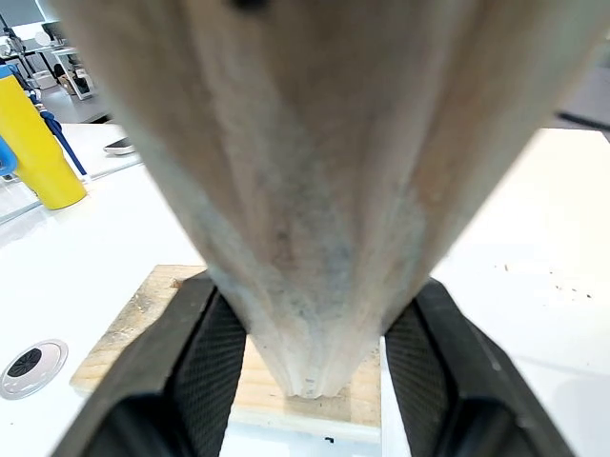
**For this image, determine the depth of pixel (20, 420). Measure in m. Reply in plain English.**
From the lens, pixel (20, 420) is about 0.19 m away.

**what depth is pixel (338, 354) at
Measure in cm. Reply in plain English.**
Pixel (338, 354) sits 8 cm from the camera.

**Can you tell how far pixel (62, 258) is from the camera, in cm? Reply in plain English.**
The camera is separated from pixel (62, 258) by 31 cm.

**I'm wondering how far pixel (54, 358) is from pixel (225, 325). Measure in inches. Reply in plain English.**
Measured point to point, pixel (225, 325) and pixel (54, 358) are 10 in apart.

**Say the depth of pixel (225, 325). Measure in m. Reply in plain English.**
Seen from the camera, pixel (225, 325) lies at a depth of 0.07 m.

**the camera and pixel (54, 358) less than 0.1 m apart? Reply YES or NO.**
NO

